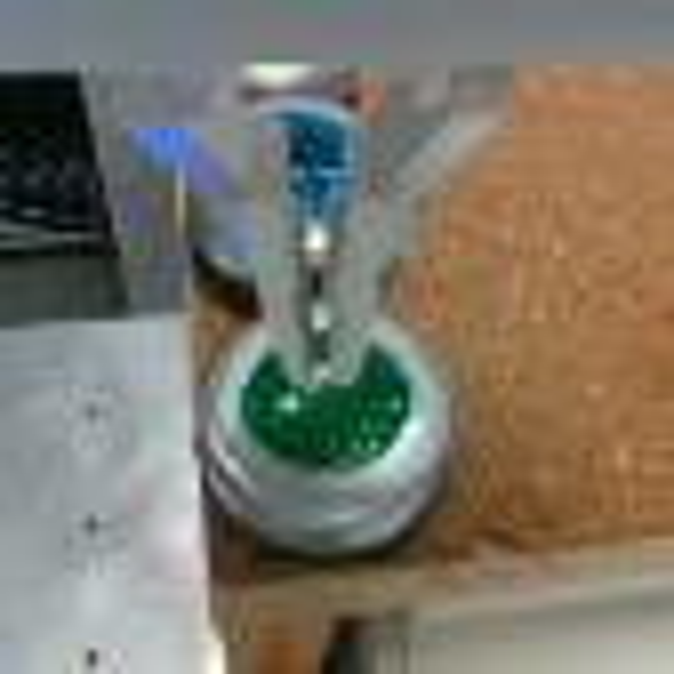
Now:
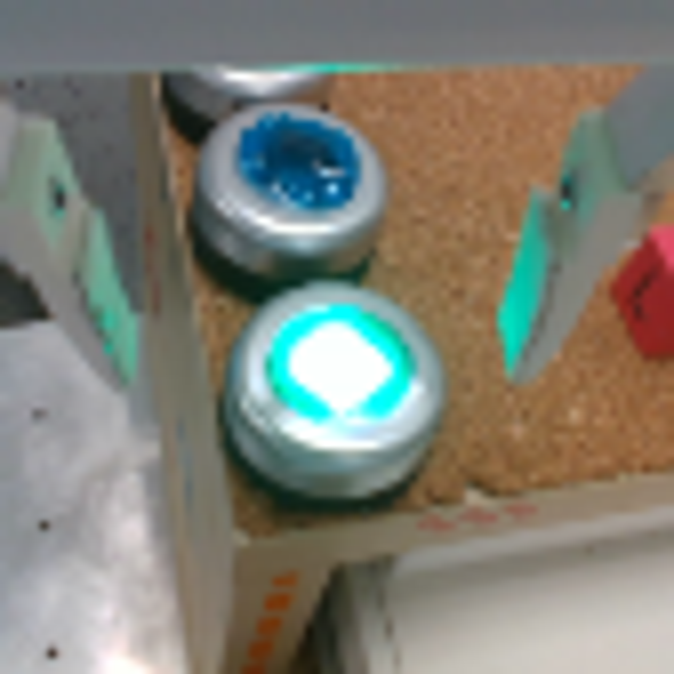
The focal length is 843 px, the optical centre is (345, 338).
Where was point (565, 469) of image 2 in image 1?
[603, 523]
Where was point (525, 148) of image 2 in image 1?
[581, 146]
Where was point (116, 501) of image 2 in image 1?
[165, 505]
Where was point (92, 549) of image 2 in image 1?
[138, 553]
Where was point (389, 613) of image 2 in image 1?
[408, 665]
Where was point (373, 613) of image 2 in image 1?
[391, 661]
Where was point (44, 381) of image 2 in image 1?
[100, 379]
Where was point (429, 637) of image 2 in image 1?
out of view
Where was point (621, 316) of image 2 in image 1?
out of view
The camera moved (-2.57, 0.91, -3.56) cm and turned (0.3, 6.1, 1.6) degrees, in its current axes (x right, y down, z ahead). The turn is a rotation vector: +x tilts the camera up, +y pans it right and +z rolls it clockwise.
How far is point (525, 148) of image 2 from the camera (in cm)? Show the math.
Same point in image 1: (581, 146)
Lens distortion: small
Corrected for the turn = (581, 146) rotated by (-0.3, -6.1, -1.6) degrees = (481, 150)
Disparity in x = 481 − 525 = -44 px
Pixels from centre = 481 − 345 = 136 px
Depth = (focal length × move right − pixels from centre × move ahead) / disparity = (843 × (-2.57) − 136 × (-3.56)) / (-44) = (-2166.51 − (-484.16)) / (-44) = -1682.35 / (-44) = 38.2 cm
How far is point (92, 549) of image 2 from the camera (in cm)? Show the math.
Same point in image 1: (138, 553)
Lens distortion: small
Corrected for the turn = (138, 553) rotated by (-0.3, -6.1, -1.6) degrees = (46, 572)
Disparity in x = 46 − 92 = -46 px
Pixels from centre = 46 − 345 = -299 px
Depth = (focal length × move right − pixels from centre × move ahead) / disparity = (843 × (-2.57) − (-299) × (-3.56)) / (-46) = (-2166.51 − 1064.44) / (-46) = -3230.95 / (-46) = 70.2 cm
